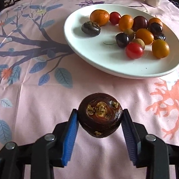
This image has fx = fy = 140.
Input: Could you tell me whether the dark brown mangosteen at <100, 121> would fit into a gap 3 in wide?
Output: Yes
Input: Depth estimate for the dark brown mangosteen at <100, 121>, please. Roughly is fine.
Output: 0.11 m
